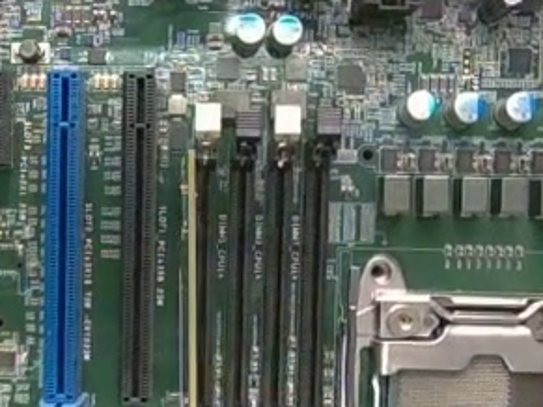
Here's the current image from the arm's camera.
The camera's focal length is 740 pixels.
* **depth at the surface at (431, 47):** 216 millimeters
* **the surface at (478, 260) camera depth:** 216 millimeters
* **camera-to-surface at (99, 196) distance:** 204 millimeters
